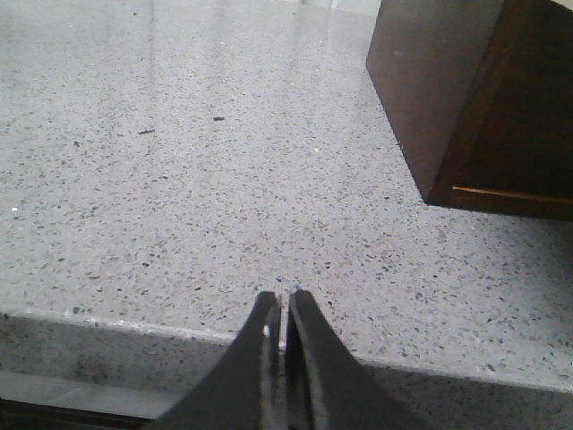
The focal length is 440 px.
Question: Point (445,41) is it farther from camera than point (80,267)?
[A] No
[B] Yes
Answer: [B]

Question: Along the viewing direction, how far away is point (403,144)?
[A] 30.9 cm
[B] 15.5 cm
Answer: [A]

Question: Give me the depth of point (253,147).
[A] 40.8 cm
[B] 28.7 cm
[C] 58.0 cm
[D] 82.4 cm
Answer: [B]

Question: Work out how far point (294,186) is from the camera's viewpoint.
[A] 25.5 cm
[B] 17.9 cm
[C] 12.6 cm
Answer: [A]

Question: From the camera, how far is point (118,210)?
[A] 200.3 cm
[B] 45.4 cm
[C] 95.4 cm
[D] 21.6 cm
Answer: [D]

Question: How far is point (366,137) from me, looking through this camera?
[A] 32.2 cm
[B] 20.6 cm
[C] 50.2 cm
[D] 13.2 cm
Answer: [A]

Question: What's the length of the vector from point (403,144) to point (366,137)?
[A] 2.8 cm
[B] 1.6 cm
[C] 0.9 cm
Answer: [A]

